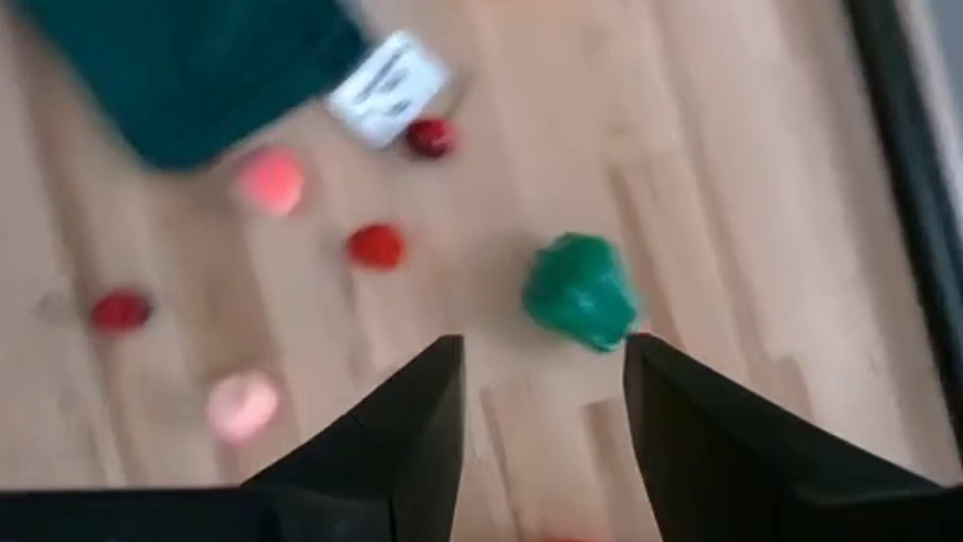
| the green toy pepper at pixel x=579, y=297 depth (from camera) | 0.265 m |
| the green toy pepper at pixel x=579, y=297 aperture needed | 0.051 m |
